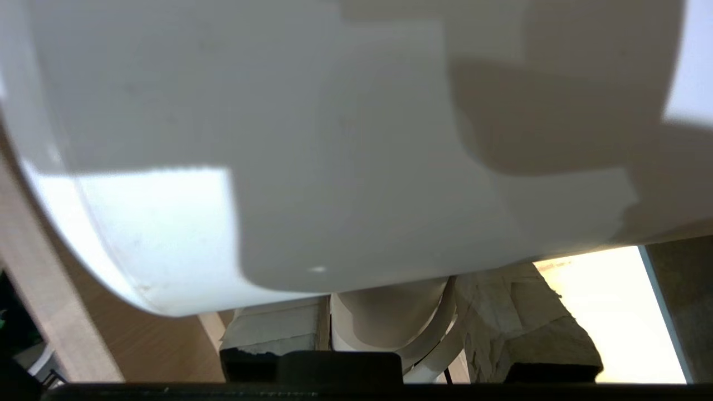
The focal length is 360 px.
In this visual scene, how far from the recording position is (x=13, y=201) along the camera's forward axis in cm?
19.8

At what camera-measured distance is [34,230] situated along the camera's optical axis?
20.0cm

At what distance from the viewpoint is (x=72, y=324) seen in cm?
20.6

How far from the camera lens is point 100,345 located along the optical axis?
0.685 feet

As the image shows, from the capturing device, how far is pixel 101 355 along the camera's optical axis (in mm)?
210

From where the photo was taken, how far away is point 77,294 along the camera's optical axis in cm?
20.4

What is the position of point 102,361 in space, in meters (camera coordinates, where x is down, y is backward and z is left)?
(0.096, -0.210, 0.151)

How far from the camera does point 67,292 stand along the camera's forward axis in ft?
0.667

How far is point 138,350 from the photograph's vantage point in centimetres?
22.8

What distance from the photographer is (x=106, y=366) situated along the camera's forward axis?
0.691 feet
